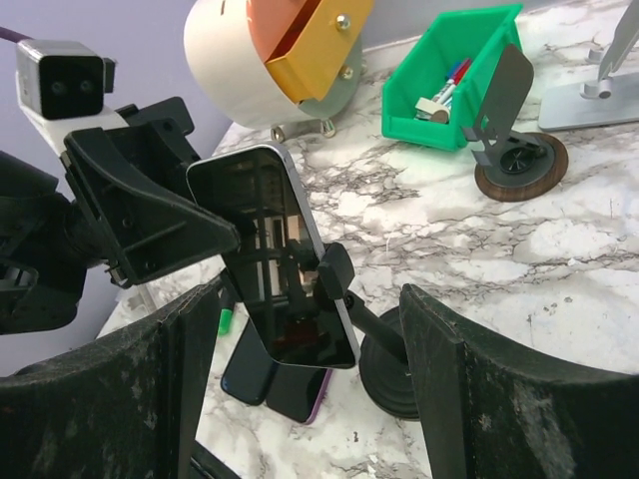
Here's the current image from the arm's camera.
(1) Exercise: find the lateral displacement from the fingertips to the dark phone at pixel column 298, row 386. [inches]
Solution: 0.8 in to the left.
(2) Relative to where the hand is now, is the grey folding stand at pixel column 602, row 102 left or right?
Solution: Right.
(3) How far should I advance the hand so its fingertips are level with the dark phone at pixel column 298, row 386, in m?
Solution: About 0.075 m.
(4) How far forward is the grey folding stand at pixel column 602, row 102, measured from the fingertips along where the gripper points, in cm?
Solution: About 29.5 cm.
